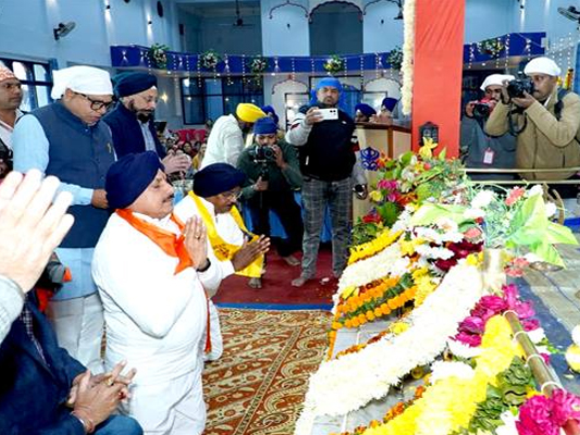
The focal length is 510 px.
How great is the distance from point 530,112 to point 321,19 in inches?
725

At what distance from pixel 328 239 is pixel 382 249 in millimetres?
2772

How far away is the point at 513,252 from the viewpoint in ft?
5.81

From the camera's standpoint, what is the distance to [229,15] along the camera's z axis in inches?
854

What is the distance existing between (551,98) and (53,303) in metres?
3.23

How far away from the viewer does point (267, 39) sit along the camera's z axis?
1801cm

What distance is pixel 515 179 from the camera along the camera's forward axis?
12.5ft

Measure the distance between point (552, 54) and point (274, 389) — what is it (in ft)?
36.3

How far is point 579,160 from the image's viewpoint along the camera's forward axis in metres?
3.56

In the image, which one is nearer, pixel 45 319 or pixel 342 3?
pixel 45 319

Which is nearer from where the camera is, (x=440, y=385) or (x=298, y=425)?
(x=440, y=385)

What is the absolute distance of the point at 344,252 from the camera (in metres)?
4.47

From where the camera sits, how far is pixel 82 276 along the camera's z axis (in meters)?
2.39

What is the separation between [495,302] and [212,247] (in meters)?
1.52

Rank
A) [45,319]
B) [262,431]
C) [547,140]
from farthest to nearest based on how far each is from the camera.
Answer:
[547,140]
[262,431]
[45,319]

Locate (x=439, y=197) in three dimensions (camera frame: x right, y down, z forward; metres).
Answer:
(0.74, -0.10, 2.51)

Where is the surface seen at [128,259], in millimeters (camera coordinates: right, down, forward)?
(-548, 143, 1772)

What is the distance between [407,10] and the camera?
15.1ft

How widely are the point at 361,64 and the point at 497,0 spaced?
190 inches

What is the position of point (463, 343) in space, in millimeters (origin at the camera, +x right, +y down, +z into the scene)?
(478, 347, 1393)

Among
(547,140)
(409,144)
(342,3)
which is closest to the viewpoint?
(547,140)

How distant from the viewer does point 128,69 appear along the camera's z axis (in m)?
15.1

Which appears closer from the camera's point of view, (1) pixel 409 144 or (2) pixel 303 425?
(2) pixel 303 425
